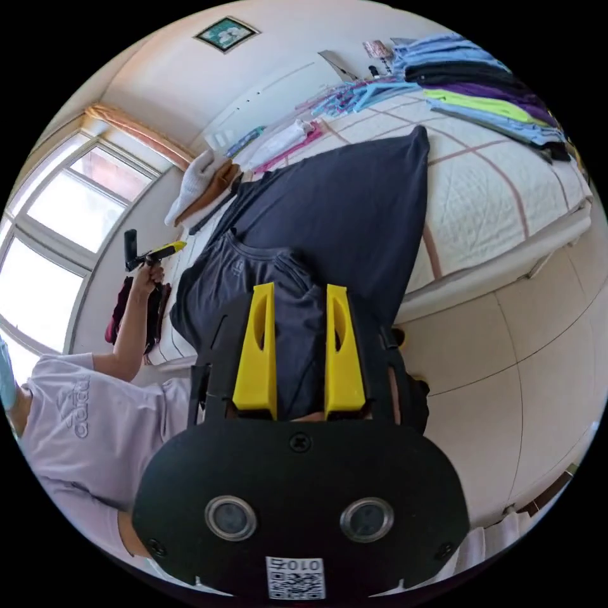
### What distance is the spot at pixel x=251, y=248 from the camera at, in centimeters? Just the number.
32.6

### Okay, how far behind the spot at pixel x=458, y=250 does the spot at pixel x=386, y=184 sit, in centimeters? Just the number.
3.2

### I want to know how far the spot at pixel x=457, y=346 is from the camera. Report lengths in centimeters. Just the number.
50.5

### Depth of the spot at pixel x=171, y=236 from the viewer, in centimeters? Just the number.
119.2

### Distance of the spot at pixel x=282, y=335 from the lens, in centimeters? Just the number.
22.6

